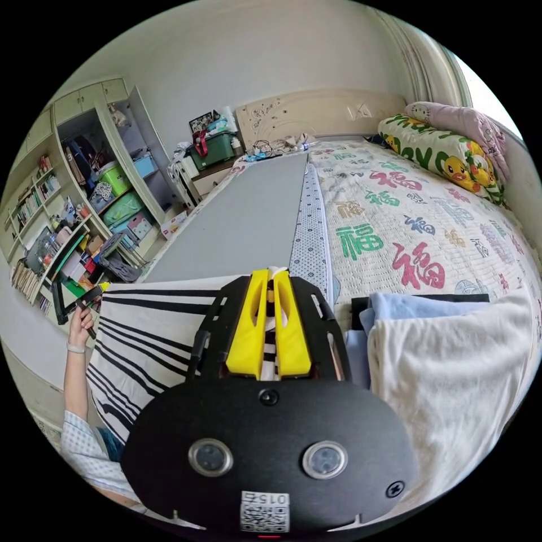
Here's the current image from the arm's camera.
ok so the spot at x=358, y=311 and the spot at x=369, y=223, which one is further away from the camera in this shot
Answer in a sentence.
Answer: Between the spot at x=369, y=223 and the spot at x=358, y=311, the one that lies farther from the camera is the spot at x=369, y=223.
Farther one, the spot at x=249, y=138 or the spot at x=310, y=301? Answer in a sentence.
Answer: Comparing the spot at x=310, y=301 and the spot at x=249, y=138, the more distant object is the spot at x=249, y=138.
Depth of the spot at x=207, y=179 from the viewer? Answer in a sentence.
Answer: The distance between the lens and the spot at x=207, y=179 is 53.6 in.
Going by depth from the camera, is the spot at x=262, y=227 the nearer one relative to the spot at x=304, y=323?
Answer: no
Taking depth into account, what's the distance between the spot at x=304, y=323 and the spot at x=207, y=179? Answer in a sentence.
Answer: The distance of the spot at x=304, y=323 from the spot at x=207, y=179 is about 68.5 in.
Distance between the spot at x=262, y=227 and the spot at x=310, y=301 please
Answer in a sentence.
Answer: The actual distance between the spot at x=262, y=227 and the spot at x=310, y=301 is close to 12.8 in.
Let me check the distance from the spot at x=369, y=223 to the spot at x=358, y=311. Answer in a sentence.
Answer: Taking depth into account, the spot at x=369, y=223 and the spot at x=358, y=311 are 9.3 in apart.
